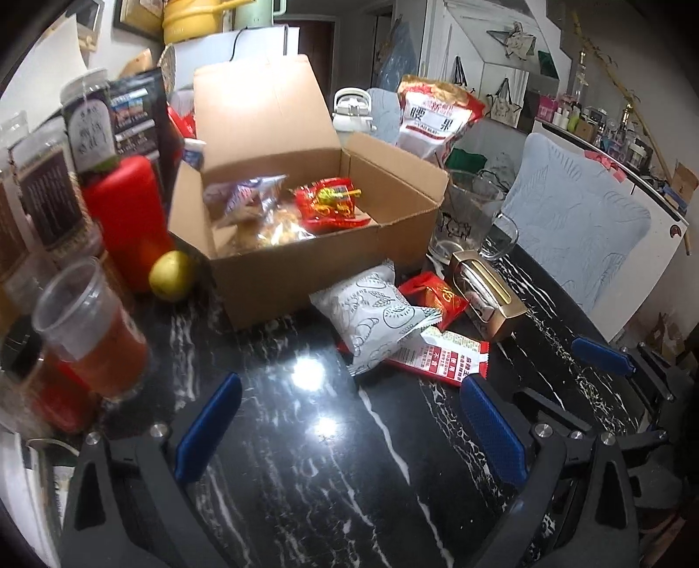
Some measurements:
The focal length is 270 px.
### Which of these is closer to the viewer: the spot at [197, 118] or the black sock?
can't see any black sock

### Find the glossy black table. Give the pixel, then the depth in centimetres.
[315, 472], 16.2 centimeters

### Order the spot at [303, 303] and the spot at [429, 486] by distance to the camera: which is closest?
the spot at [429, 486]

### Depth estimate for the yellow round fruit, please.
23.0 centimeters

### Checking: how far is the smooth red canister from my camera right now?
19.7 centimeters

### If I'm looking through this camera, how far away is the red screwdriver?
red screwdriver not visible

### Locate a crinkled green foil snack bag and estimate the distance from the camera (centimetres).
not in frame

